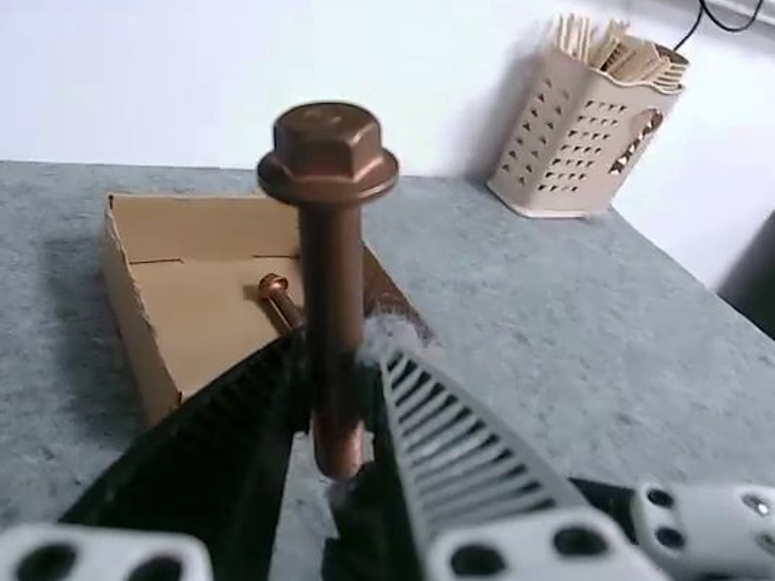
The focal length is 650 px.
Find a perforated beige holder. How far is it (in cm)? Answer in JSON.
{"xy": [584, 127], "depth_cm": 63.0}
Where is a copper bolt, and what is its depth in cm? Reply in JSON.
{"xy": [327, 165], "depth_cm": 9.4}
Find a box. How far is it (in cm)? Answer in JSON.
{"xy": [187, 259], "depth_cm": 43.1}
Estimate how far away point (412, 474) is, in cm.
9.0
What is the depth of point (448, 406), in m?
0.10
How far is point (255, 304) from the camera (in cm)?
42.1
